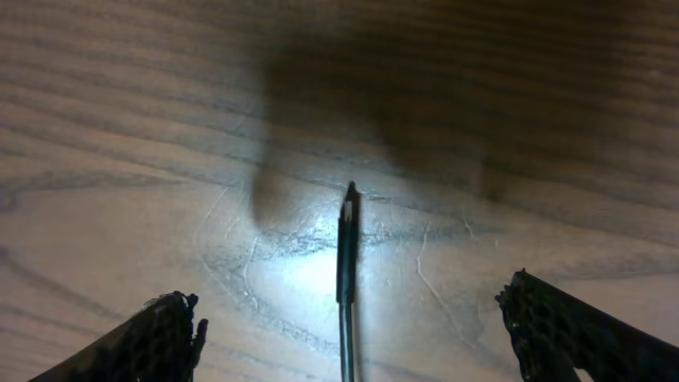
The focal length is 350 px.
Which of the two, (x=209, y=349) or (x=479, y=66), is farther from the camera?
(x=209, y=349)

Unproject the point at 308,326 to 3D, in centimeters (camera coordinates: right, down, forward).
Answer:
(-1.2, 5.7, 14.3)

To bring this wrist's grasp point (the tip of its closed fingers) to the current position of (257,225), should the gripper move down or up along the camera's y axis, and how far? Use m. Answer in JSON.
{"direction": "up", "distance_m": 0.021}

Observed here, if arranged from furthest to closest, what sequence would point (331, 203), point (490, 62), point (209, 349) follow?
point (209, 349) > point (331, 203) > point (490, 62)

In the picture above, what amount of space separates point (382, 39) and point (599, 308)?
125 mm

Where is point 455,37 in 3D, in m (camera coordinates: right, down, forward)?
(0.036, -0.046, 0.104)

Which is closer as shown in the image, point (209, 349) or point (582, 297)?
point (582, 297)

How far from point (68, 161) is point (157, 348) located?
92mm

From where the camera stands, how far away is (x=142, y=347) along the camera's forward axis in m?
0.075

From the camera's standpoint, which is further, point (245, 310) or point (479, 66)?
point (245, 310)

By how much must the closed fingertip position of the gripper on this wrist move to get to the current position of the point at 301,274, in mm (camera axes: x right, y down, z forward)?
(-13, -1, 41)

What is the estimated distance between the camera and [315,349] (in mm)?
147

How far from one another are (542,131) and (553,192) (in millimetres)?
22

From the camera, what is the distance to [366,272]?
0.132m

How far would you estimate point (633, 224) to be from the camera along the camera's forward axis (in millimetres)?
116

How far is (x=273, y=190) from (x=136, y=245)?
2.54 inches

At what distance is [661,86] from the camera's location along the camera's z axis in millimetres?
102

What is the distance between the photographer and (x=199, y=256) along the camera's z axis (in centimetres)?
13.8

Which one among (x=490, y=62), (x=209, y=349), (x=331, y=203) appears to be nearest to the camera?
(x=490, y=62)

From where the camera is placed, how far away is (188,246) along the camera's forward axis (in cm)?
13.7

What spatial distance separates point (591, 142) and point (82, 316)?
21.6 cm

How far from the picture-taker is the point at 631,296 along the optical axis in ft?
0.406

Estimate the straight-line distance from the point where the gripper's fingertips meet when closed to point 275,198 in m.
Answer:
0.050

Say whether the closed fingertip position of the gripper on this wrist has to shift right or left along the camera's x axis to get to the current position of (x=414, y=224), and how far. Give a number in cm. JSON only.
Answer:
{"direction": "right", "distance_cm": 2.8}

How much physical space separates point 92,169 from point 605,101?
0.179 m

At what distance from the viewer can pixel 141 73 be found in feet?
0.384

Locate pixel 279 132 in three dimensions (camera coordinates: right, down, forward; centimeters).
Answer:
(-2.0, -2.0, 11.9)
